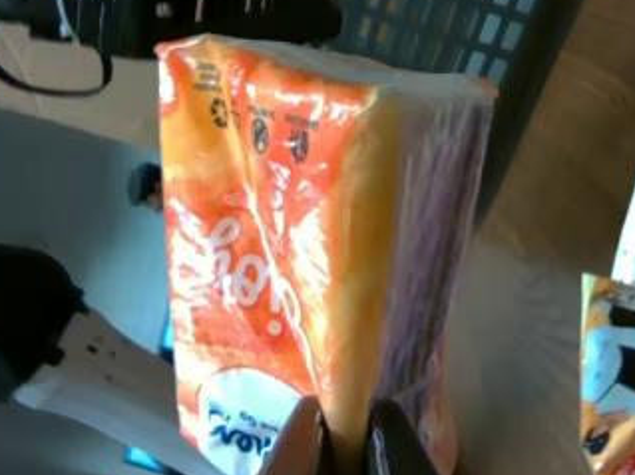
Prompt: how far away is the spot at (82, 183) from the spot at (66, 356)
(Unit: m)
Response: 3.664 m.

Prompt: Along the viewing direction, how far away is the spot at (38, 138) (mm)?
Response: 3784 mm.

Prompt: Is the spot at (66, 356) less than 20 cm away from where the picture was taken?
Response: No.

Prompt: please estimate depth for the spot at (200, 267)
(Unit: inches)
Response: 4.3 in.

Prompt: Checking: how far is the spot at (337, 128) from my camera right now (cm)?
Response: 7.5 cm.

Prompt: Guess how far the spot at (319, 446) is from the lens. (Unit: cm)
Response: 8.0 cm.

